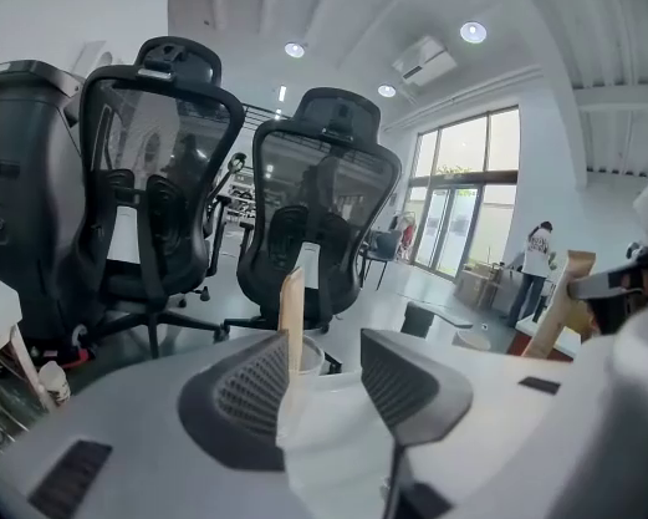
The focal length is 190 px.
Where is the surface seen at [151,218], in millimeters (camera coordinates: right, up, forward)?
(-525, 111, 441)

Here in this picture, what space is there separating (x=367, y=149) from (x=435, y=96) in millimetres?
5541

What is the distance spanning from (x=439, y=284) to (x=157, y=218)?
416.4 centimetres

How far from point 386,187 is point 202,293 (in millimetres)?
883

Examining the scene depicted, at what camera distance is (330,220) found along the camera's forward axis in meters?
0.677

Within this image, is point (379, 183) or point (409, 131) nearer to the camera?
point (379, 183)

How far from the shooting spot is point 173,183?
44.3cm

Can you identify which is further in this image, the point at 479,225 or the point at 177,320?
the point at 479,225

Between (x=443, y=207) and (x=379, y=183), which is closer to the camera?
(x=379, y=183)

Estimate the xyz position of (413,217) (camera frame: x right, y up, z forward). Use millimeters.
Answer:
(2484, 1134, 4815)

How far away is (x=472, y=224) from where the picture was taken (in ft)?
11.183

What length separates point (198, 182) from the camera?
18.44 inches

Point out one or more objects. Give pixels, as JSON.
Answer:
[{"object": "toothbrush", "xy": [292, 313]}]

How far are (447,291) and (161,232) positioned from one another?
12.665 feet

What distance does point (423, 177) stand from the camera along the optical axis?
184.44 inches

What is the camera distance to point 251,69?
351.7cm

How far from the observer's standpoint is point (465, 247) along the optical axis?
3.515 m

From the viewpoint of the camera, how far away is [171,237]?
20.10 inches
